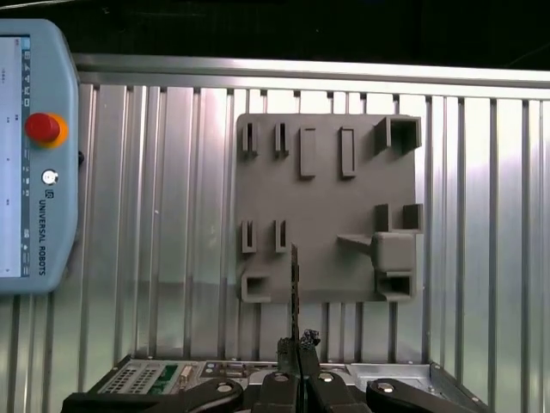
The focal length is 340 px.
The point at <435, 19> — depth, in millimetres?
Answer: ~1234 mm
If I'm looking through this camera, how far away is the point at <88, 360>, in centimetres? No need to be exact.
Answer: ~39 cm
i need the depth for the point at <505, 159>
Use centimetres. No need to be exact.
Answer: ~41 cm
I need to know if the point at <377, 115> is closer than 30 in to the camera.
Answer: Yes
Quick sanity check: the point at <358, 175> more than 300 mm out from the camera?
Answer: Yes
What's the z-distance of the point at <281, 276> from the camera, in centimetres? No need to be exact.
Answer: ~39 cm
